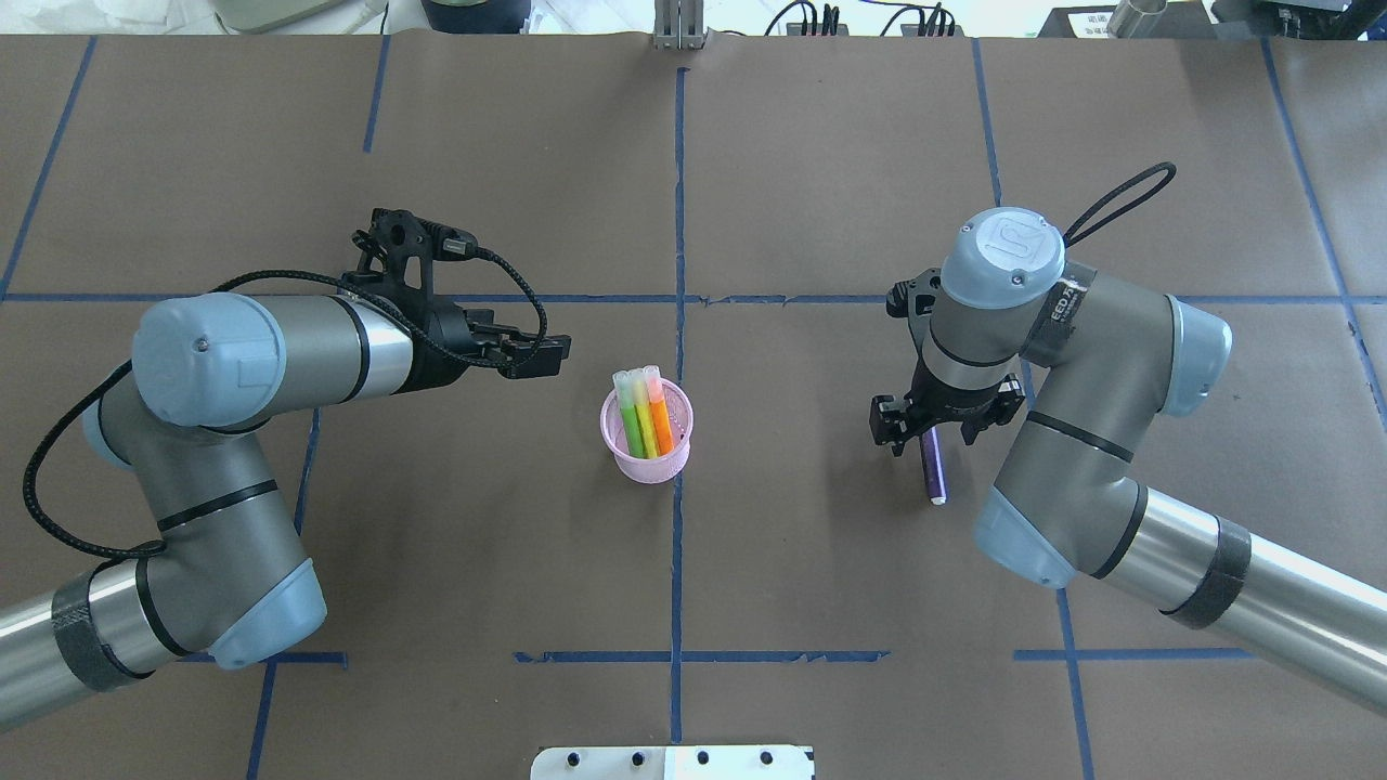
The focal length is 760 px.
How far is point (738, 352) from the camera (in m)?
0.88
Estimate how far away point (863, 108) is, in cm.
99.4
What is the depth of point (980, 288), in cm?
53.6
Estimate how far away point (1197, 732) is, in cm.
73.7
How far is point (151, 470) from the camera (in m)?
0.49
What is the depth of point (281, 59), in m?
1.02
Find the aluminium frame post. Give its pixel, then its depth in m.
(677, 24), 0.994 m
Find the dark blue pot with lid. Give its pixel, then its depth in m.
(445, 15), 1.111 m
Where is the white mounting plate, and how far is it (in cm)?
(552, 762), 71.0 cm
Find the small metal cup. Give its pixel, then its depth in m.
(1129, 18), 1.076 m
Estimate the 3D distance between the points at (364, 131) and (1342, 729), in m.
1.27
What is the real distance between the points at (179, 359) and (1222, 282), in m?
1.04
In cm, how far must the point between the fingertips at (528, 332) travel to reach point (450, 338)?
14.5
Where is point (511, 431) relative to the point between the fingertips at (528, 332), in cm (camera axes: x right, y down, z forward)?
-4.5, 10.1, 12.2
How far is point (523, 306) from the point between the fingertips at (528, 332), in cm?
17.7
